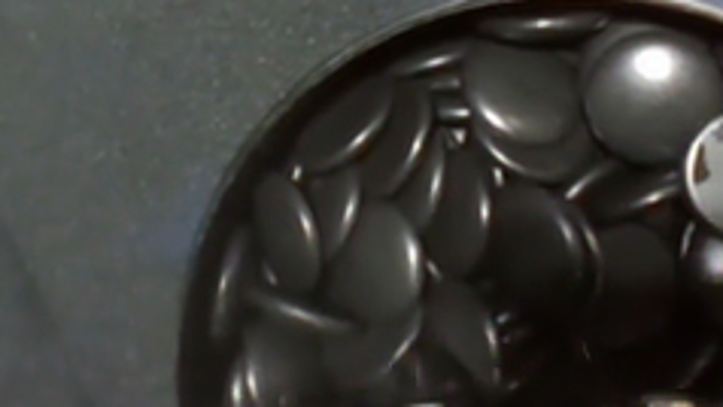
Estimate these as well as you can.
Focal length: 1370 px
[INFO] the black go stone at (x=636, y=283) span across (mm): 12
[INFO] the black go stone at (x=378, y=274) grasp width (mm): 15
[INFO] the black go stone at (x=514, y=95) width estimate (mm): 18
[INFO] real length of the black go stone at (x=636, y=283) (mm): 19
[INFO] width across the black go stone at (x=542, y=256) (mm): 17
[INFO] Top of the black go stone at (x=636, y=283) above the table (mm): 42
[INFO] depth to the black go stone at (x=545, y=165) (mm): 226
